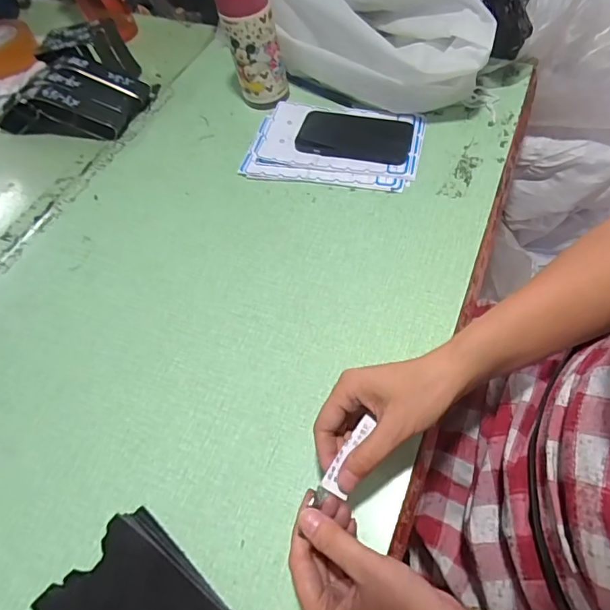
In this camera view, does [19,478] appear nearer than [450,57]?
Yes

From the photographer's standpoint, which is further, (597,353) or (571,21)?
(571,21)

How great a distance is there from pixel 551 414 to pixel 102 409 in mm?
399

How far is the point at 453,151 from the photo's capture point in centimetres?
57.8

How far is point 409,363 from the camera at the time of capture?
37.7 centimetres

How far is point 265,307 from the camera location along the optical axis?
1.699ft

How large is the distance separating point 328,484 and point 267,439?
9.5 cm

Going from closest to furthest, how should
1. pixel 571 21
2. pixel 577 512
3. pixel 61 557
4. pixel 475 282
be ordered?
pixel 577 512 < pixel 61 557 < pixel 475 282 < pixel 571 21

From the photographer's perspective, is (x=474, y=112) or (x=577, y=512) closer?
(x=577, y=512)

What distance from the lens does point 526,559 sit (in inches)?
14.80

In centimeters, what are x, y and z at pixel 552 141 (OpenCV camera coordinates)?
(42.1, -27.7, 75.9)

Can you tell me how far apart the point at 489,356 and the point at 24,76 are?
0.825 meters

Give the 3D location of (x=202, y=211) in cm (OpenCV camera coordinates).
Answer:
(-12.2, -11.6, 59.3)

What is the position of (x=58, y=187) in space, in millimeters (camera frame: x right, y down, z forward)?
(-321, -158, 658)

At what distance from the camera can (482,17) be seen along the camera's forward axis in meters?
0.525

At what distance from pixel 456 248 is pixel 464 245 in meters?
0.010

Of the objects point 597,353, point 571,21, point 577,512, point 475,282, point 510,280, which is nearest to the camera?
point 577,512

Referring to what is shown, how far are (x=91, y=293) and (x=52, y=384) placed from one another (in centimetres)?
10.2

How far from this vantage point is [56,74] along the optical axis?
661 millimetres

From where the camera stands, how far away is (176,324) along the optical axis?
525mm

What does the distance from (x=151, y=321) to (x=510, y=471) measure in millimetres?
372

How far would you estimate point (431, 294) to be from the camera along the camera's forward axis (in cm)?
49.1

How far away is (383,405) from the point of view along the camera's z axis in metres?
0.367
